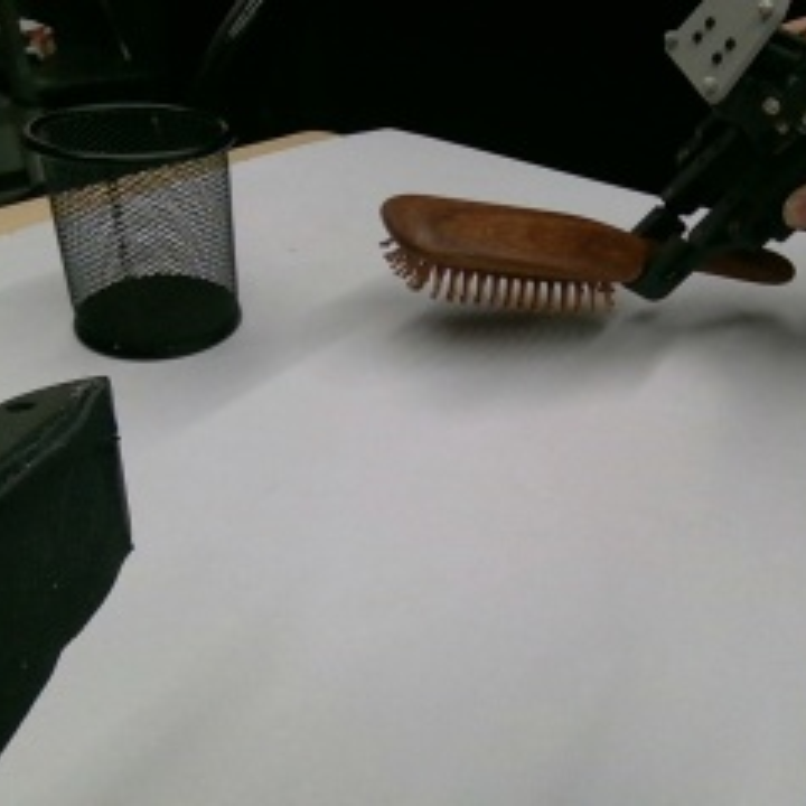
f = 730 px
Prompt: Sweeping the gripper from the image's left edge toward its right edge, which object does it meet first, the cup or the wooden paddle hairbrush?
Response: the cup

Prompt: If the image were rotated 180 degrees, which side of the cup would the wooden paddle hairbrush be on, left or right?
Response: left

